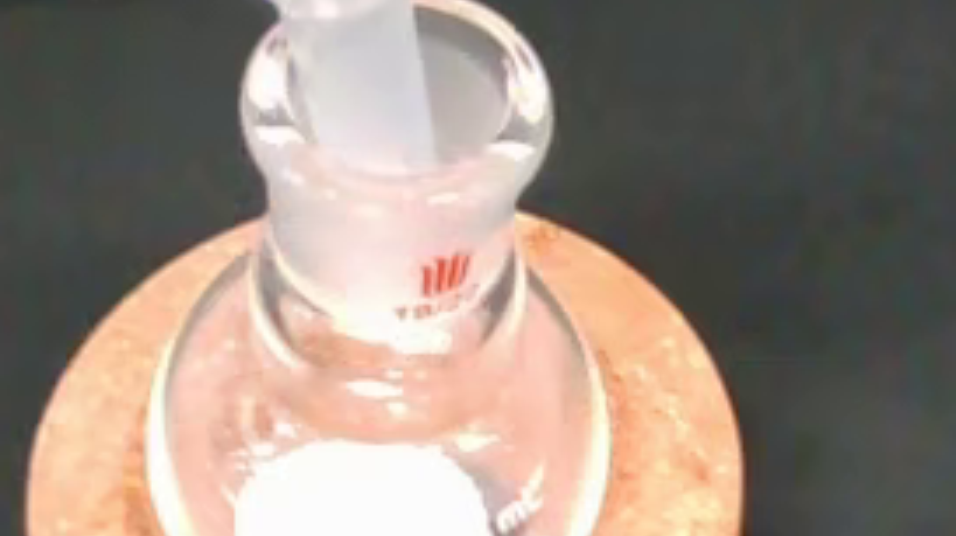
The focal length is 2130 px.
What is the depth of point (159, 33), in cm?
31.7
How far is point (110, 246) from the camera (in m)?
0.292
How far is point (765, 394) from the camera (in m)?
0.276
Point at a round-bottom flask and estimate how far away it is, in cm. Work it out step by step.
Location: (379, 415)
Edges: (158, 376), (554, 304)
Apparent size = sqrt((554 - 158)^2 + (376 - 304)^2) = 402 px
True size ≈ 4.3 cm
Depth = focal length * true size / apparent size = 2130 * 4.3 / 402 = 22.8 cm
